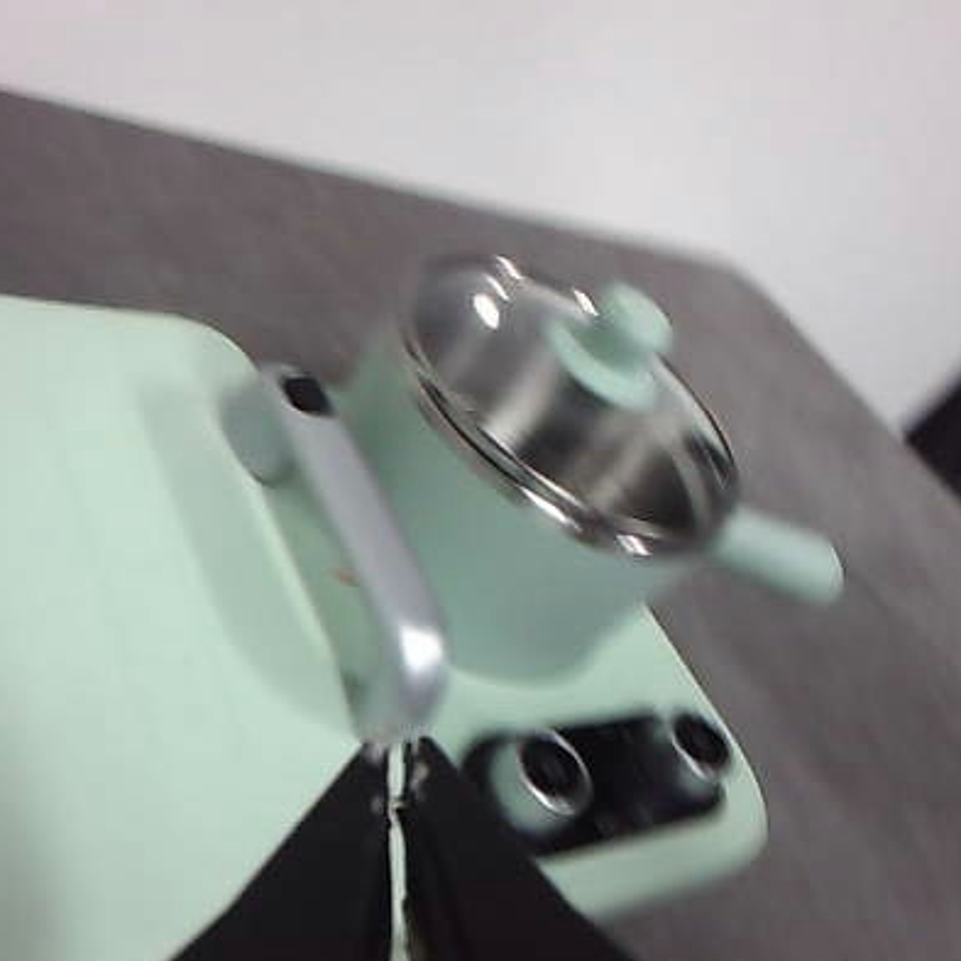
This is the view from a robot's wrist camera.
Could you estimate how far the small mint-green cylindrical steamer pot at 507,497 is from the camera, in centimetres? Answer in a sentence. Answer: From the viewpoint of this photo, the small mint-green cylindrical steamer pot at 507,497 is 37.1 centimetres away.
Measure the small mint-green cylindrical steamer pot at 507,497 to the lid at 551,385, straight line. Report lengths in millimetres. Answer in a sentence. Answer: The direct distance between the small mint-green cylindrical steamer pot at 507,497 and the lid at 551,385 works out to 61 millimetres.
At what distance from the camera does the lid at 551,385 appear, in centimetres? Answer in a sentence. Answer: The lid at 551,385 lies at roughly 41.1 centimetres from the camera.
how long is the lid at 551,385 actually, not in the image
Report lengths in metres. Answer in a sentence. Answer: In real life, the lid at 551,385 is about 0.148 metres long.
